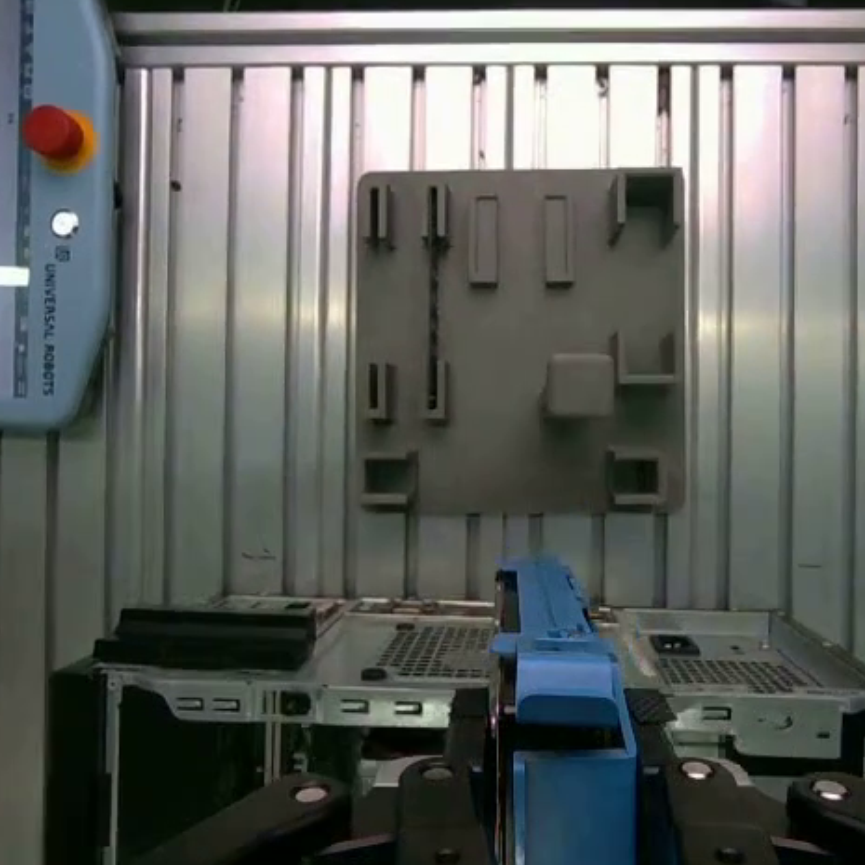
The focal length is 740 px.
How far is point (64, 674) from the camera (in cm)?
30.4
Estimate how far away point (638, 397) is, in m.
0.465
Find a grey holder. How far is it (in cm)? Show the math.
Location: (519, 372)
Edges: (519, 172), (519, 512)
Apparent size = 512 - 172 = 340 px
Real size ≈ 21.6 cm
Distance from the camera = focal length · real size / apparent size = 740 · 21.6 / 340 = 47.0 cm
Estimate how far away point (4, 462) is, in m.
0.484
